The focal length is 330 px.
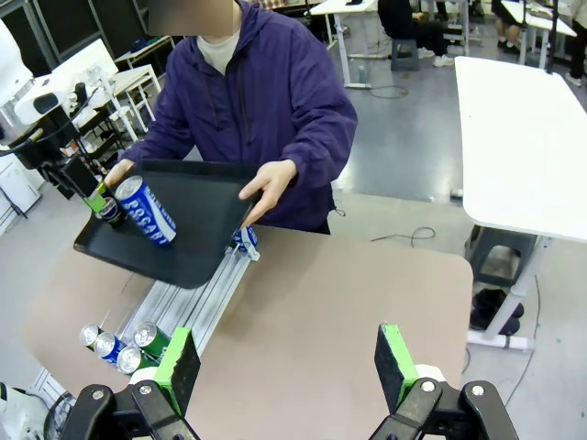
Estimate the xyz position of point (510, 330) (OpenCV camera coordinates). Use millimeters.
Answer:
(979, 471, 1229)

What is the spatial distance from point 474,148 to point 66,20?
479.7cm

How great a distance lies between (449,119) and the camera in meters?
2.566

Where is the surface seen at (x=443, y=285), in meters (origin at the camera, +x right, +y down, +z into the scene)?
(0.301, 0.119, 0.617)

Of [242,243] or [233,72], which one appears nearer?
[233,72]

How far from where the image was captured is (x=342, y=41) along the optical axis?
2.907 m

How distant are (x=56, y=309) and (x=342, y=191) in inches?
72.05

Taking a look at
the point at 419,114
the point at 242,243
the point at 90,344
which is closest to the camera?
the point at 90,344

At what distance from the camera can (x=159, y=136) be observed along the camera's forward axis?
0.798 meters

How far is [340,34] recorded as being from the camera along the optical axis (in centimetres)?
286.8

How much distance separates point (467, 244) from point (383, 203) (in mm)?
599

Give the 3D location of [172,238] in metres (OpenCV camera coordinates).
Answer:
(-0.217, 0.022, 0.569)

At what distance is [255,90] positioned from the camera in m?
0.668

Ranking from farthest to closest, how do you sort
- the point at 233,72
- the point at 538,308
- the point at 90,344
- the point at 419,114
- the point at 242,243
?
the point at 419,114 → the point at 538,308 → the point at 242,243 → the point at 233,72 → the point at 90,344

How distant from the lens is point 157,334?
51.1 centimetres

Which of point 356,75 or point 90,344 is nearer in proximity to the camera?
point 90,344

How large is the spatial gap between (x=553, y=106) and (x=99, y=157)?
10.842ft

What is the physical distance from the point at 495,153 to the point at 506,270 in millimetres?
941

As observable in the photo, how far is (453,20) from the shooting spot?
3614 mm

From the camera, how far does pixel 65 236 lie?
2.474m

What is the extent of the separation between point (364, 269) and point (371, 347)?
6.98 inches

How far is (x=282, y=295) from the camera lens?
68.1cm

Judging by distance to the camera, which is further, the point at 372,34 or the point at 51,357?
the point at 372,34
